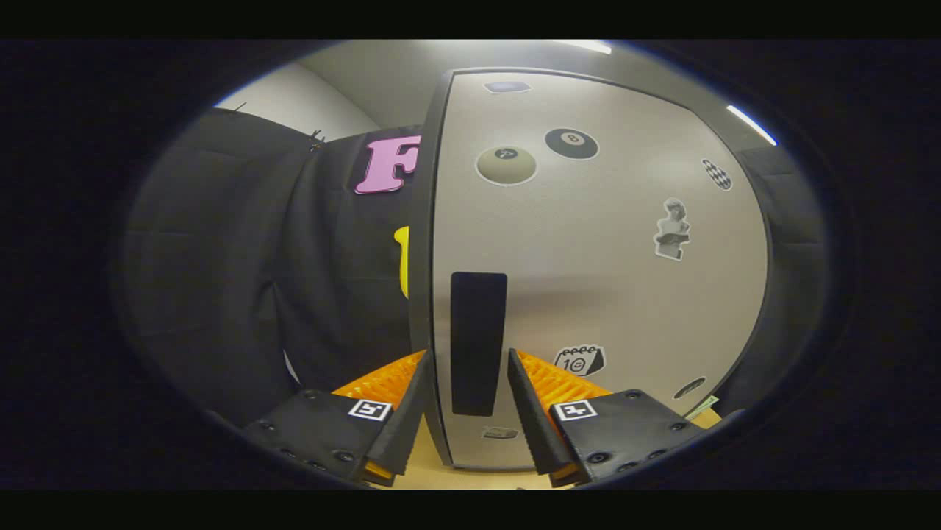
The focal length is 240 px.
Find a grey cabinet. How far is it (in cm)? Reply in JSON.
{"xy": [602, 280], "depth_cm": 15.1}
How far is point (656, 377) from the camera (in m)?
0.157
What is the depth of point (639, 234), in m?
0.140
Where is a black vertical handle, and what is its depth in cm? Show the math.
Position in the image: (477, 341)
Edge pixels: (450, 342), (501, 345)
Span in pixels = sqrt((501 - 450)^2 + (345 - 342)^2) = 51 px
Real span ≈ 3.8 cm
Distance from the camera = focal length * real span / span in pixels = 240 * 3.8 / 51 = 17.9 cm
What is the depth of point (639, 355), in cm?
15.6
